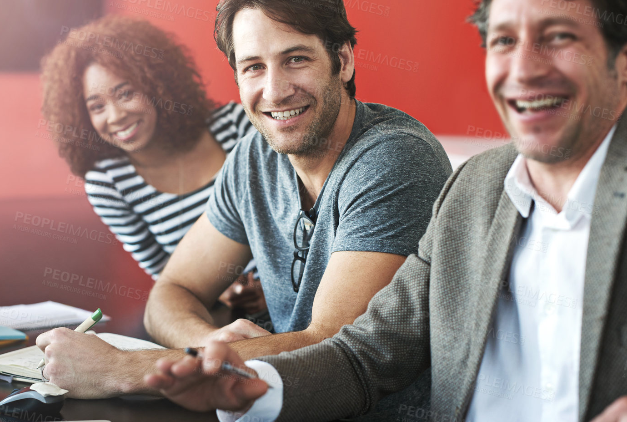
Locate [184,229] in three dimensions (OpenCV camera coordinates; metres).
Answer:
(-0.53, 0.08, 2.52)

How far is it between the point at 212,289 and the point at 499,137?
1.65m

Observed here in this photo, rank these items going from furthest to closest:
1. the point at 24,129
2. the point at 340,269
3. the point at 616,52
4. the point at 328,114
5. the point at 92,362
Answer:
the point at 24,129
the point at 328,114
the point at 340,269
the point at 92,362
the point at 616,52

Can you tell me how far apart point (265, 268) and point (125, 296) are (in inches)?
45.8

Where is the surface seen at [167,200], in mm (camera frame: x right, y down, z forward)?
(-606, -45, 2529)

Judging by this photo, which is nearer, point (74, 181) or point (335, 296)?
point (335, 296)

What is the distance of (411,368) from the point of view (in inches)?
45.0

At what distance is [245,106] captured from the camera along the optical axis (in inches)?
67.7

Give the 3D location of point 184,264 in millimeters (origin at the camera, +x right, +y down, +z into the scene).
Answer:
(-392, 163, 1859)

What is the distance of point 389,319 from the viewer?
112 centimetres

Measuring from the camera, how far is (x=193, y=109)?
2553 mm

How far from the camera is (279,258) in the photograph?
172cm

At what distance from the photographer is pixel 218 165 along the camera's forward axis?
2575 millimetres

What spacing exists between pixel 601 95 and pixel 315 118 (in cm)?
81

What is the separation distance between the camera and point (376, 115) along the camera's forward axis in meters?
1.70

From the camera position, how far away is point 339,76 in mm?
1713

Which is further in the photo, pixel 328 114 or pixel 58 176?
pixel 58 176

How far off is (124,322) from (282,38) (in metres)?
0.90

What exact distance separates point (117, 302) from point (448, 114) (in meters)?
1.71

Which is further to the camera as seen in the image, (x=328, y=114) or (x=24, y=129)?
(x=24, y=129)

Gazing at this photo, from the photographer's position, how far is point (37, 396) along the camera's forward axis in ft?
3.47

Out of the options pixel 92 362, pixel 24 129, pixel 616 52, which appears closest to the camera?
pixel 616 52

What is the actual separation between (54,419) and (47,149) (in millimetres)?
1692
